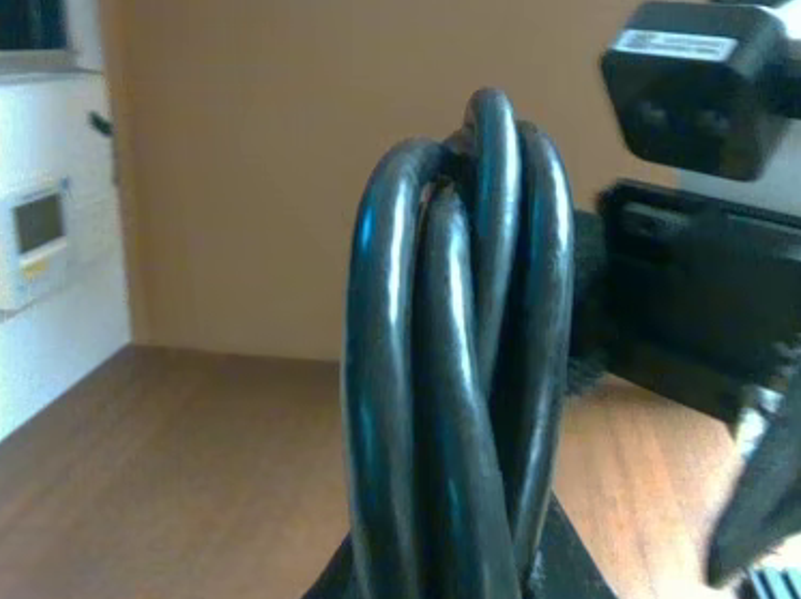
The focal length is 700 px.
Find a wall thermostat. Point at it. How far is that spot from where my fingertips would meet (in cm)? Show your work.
Where the fingertips would meet: at (473, 493), depth ≈ 9.5 cm
Wall thermostat: at (28, 224), depth ≈ 74.2 cm
Ahead = object depth - fingertip depth = 74.2 - 9.5 = 64.7 cm
Right of the fingertips ≈ -48.3 cm
Down from the fingertips ≈ -5.7 cm
Total distance = √(ahead² + right² + down²) = √(64.7² + (-48.3)² + (-5.7)²) = 80.9 cm
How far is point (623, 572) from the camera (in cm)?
60.9
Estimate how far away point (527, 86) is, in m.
0.844
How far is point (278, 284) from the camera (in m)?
0.950
